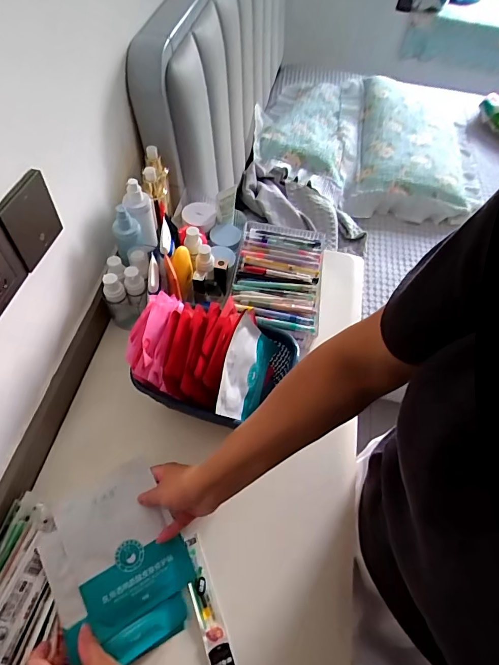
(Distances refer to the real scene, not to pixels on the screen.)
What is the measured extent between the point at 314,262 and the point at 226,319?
0.943 ft

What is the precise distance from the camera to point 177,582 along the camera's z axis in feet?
1.591

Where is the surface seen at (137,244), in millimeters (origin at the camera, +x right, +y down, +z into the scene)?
(-180, -141, 635)

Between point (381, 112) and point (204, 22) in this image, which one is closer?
point (204, 22)

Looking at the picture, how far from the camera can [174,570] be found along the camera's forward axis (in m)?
0.490

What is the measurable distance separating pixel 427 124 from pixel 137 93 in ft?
3.788

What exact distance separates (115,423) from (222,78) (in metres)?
0.900

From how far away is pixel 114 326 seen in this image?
0.682m

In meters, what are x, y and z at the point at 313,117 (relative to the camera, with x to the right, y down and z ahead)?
(0.227, -0.761, 1.394)

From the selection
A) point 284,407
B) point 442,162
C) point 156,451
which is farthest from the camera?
point 442,162

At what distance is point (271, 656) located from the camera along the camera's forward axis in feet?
1.556

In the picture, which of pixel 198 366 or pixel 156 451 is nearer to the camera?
pixel 198 366

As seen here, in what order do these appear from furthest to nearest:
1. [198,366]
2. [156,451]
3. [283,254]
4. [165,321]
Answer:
[283,254] > [156,451] > [165,321] > [198,366]

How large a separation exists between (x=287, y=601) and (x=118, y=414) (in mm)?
356

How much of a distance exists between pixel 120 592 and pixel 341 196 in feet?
3.793

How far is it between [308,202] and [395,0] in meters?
1.594

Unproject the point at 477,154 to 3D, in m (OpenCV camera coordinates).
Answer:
(0.877, -0.685, 1.521)

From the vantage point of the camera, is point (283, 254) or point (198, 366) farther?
point (283, 254)

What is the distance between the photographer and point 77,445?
585 millimetres

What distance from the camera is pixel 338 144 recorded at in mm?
1295

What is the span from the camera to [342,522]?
1.851ft

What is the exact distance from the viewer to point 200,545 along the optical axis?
0.522 metres

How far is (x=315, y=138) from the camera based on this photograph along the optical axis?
1323 millimetres
